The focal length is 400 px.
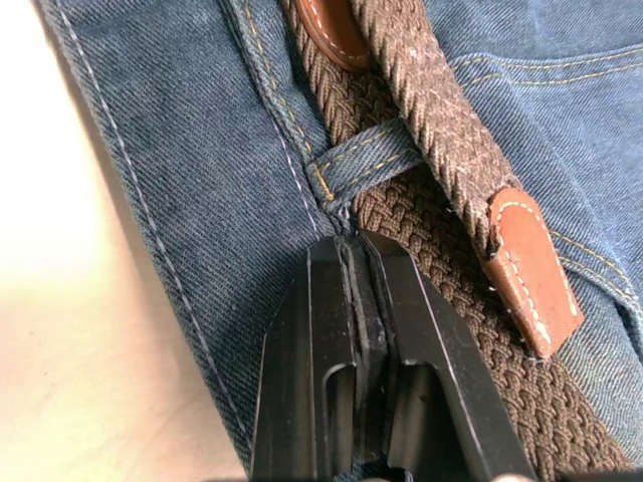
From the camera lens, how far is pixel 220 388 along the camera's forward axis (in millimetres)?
88

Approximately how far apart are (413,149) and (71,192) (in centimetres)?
8.3

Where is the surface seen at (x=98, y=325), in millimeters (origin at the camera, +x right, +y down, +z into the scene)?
(-52, 20, 92)

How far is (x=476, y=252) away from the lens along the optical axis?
88 mm

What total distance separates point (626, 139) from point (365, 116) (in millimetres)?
109

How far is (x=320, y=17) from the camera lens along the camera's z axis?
3.99 inches

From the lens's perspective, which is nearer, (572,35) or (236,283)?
(236,283)

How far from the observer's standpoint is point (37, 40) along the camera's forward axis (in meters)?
0.095

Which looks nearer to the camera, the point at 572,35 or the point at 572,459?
the point at 572,459

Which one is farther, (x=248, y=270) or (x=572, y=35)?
(x=572, y=35)

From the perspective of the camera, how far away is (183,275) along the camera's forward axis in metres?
0.090

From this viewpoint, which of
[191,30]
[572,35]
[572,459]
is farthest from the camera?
[572,35]

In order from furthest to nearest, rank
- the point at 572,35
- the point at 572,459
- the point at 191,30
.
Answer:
1. the point at 572,35
2. the point at 191,30
3. the point at 572,459

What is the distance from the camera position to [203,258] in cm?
9.2

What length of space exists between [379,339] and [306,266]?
0.020 meters

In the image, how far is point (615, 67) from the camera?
15.0cm

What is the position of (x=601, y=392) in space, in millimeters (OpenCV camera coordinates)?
(77, 41, 108)

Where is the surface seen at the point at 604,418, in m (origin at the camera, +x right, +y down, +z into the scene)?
(0.077, 0.048, 0.106)

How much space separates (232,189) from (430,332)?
59 millimetres

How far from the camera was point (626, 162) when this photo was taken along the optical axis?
0.458 feet

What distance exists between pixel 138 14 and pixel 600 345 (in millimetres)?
153

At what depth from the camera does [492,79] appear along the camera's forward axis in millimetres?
120
